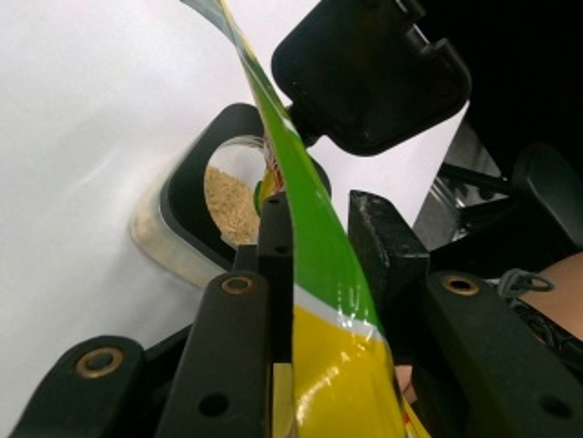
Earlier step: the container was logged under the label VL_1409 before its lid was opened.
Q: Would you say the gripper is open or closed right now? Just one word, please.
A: Closed
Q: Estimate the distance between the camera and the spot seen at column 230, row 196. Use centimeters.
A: about 26.4 centimeters
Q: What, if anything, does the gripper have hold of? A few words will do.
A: A green and yellow bag
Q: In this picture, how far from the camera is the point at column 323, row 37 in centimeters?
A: about 16.9 centimeters
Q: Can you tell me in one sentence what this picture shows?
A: A black gripper holds a green and yellow bag near a clear container with a black rim and an open lid, which has tan, grainy contents inside and sits on a white surface.
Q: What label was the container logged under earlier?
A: The container was logged under the label VL_1409.
